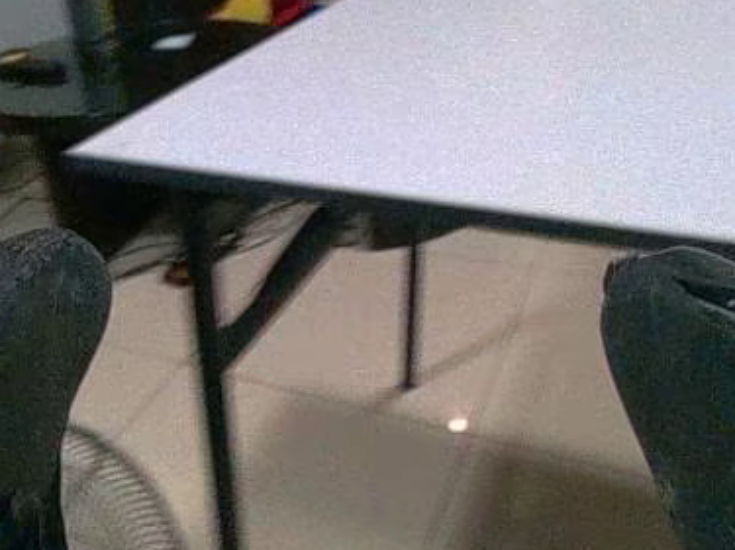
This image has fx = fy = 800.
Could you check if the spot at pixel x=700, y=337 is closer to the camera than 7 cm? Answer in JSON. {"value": false}
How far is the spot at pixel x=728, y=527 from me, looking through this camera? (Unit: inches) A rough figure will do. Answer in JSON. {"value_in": 3}
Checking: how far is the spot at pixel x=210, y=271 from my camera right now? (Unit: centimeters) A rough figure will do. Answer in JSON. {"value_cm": 65}
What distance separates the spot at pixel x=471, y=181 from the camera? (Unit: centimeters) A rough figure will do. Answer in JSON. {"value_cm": 51}
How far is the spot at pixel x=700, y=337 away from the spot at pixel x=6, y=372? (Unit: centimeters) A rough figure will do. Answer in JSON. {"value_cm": 7}
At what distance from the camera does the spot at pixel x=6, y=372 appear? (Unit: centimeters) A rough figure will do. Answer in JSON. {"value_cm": 7}
